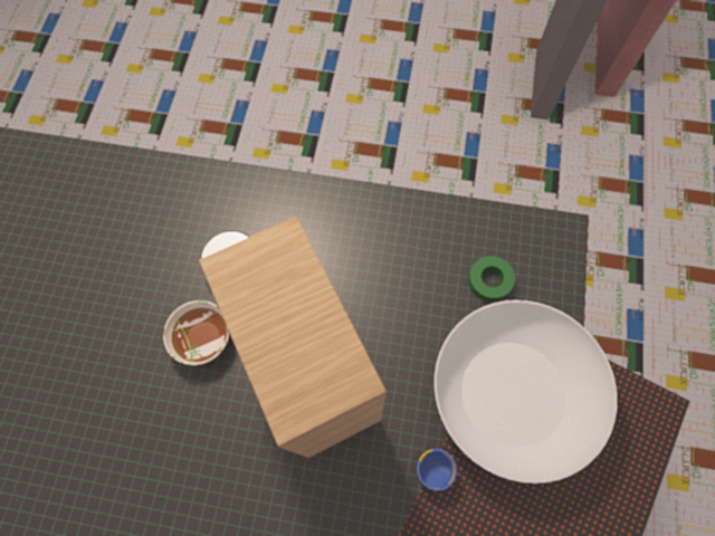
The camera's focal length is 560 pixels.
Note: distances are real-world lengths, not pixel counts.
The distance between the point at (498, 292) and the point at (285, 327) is 14.5 inches.
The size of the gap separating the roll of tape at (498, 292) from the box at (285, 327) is 7.7 inches.
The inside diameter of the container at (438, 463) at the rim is 1.7 inches.
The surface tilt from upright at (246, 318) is 90°.
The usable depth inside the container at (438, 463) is 1.1 inches.
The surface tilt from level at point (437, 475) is 0°.
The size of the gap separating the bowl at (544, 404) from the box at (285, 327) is 2.7 inches.
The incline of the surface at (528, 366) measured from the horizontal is 0°.
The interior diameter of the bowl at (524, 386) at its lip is 8.5 inches.
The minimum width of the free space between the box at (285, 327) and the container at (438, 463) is 2.6 inches.
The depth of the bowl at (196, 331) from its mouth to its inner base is 1.3 inches.
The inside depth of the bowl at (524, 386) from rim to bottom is 2.3 inches.
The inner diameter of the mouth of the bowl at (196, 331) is 3.3 inches.
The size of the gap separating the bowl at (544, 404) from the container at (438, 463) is 0.7 inches.
